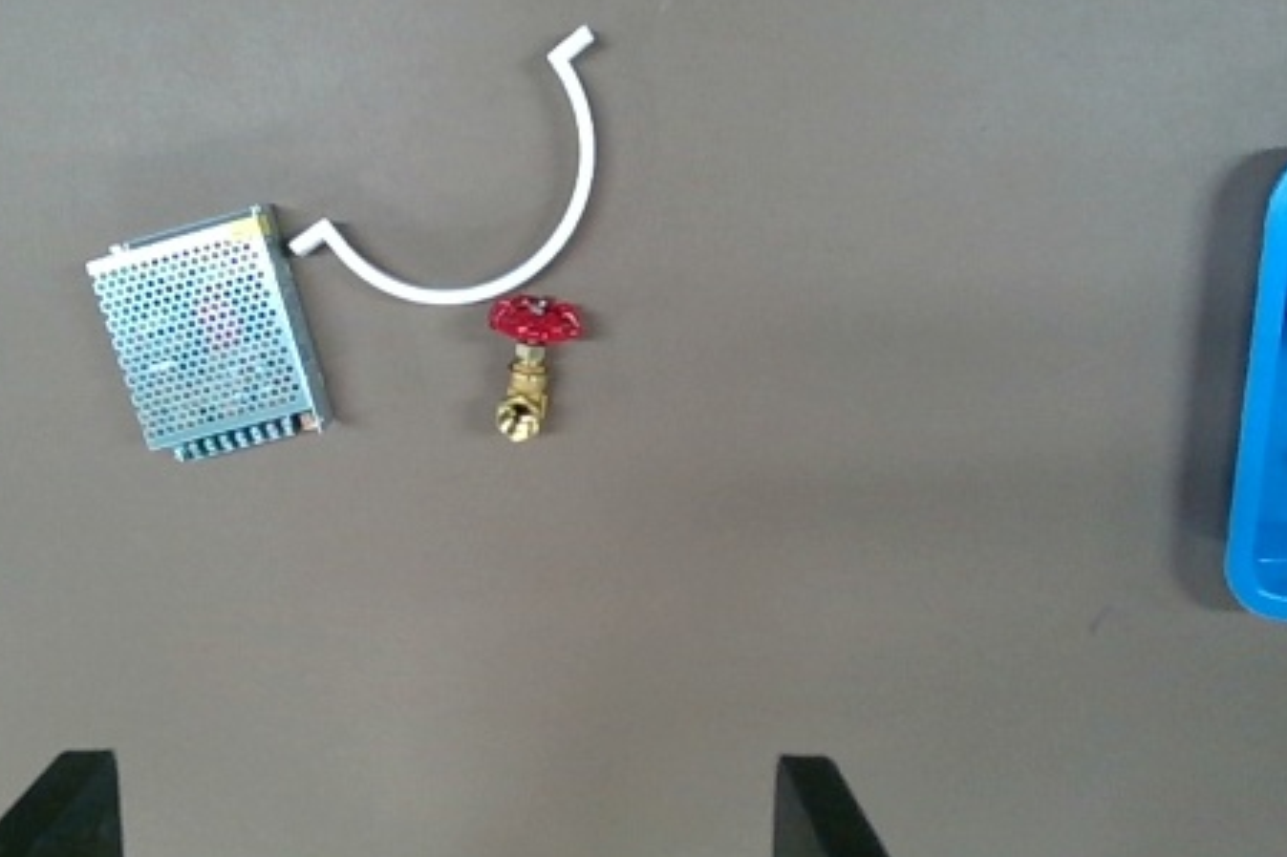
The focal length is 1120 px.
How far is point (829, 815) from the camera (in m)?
0.131
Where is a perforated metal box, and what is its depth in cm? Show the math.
Position in the image: (199, 299)
Edges: (177, 230), (243, 447)
Size in the image = √((243 - 177)² + (447 - 230)²) = 227 px
Real size ≈ 12.4 cm
Distance from the camera = focal length · real size / size in the image = 1120 · 12.4 / 227 = 61.2 cm
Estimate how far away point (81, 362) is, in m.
0.648
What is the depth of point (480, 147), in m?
0.613
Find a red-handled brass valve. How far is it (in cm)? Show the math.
Position in the image: (528, 319)
Edges: (537, 296), (537, 434)
Size in the image = 434 - 296 = 138 px
Real size ≈ 7.5 cm
Distance from the camera = focal length · real size / size in the image = 1120 · 7.5 / 138 = 60.9 cm
